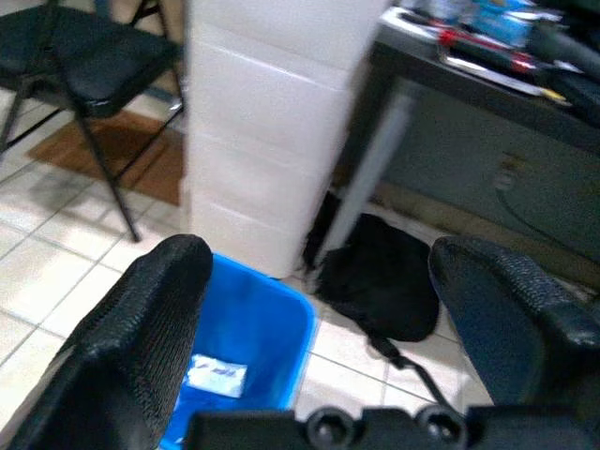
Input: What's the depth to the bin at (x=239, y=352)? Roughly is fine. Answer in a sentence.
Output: The estimated depth of the bin at (x=239, y=352) from the camera is 79 centimetres.
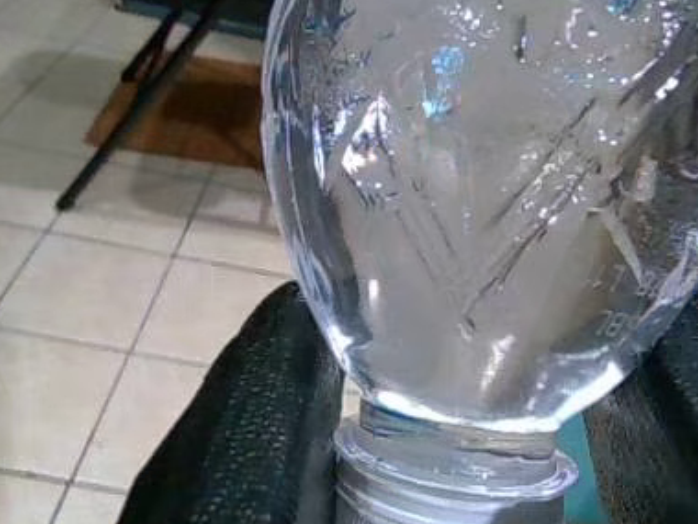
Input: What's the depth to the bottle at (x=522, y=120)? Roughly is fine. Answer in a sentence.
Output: The estimated depth of the bottle at (x=522, y=120) from the camera is 7 centimetres.
